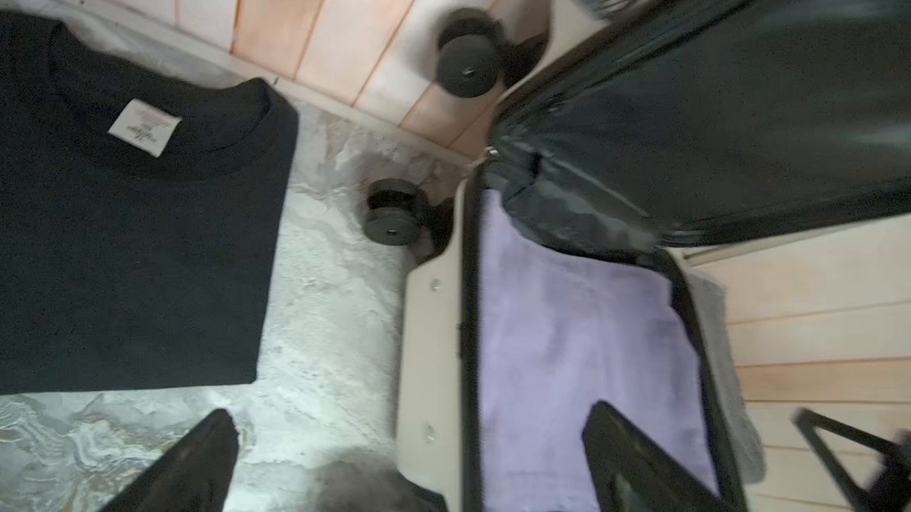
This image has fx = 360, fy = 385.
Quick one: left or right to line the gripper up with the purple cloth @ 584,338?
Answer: right
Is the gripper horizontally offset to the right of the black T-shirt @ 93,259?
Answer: yes
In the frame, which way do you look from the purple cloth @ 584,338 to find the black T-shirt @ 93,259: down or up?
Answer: up
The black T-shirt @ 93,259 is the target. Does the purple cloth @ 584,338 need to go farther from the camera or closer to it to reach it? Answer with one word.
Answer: closer
